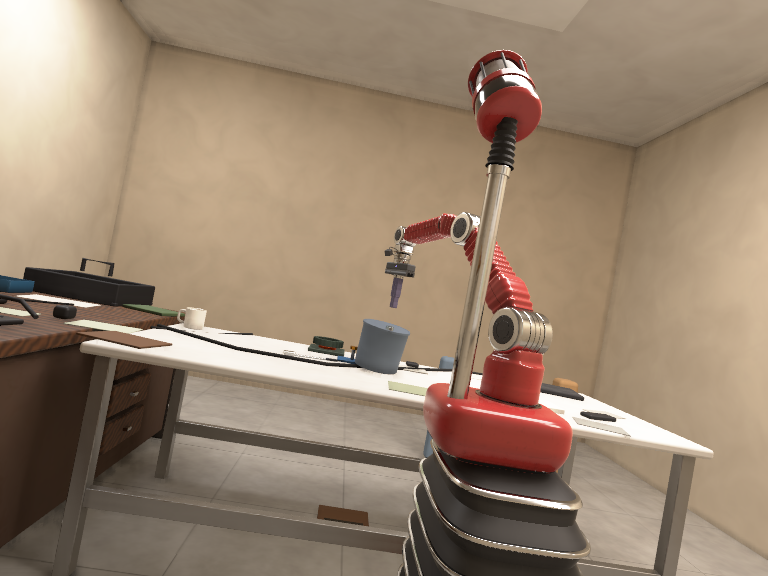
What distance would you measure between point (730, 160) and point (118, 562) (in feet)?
14.22

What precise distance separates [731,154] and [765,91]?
1.436 feet

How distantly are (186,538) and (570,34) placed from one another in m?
3.58

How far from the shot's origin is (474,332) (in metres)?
1.15

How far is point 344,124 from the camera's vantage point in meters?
4.51

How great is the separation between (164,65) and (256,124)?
99.5cm

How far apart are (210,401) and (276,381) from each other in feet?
8.17

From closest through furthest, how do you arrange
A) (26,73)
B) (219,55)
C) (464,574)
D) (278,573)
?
(464,574), (278,573), (26,73), (219,55)

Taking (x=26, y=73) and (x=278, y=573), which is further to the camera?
(x=26, y=73)

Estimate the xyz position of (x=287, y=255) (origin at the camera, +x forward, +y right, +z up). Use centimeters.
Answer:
(445.7, -91.4, 30.8)

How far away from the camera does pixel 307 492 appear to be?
94.27 inches

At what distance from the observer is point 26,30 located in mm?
2884

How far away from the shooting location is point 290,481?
8.162 ft

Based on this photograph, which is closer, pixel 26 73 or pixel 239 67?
pixel 26 73

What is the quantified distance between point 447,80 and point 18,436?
151.65 inches

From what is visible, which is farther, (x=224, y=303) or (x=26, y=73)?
(x=224, y=303)

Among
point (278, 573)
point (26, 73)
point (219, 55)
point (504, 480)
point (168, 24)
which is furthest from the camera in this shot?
point (219, 55)

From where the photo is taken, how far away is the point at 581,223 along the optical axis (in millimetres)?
4677

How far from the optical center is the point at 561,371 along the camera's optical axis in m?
4.65

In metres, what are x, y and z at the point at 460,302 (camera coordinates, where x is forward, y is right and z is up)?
(4.579, 0.744, -0.141)

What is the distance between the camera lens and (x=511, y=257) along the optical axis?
462.0 centimetres

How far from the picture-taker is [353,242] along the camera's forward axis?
450.5 cm

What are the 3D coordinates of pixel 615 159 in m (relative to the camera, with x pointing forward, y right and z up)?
(4.708, 2.315, 1.285)
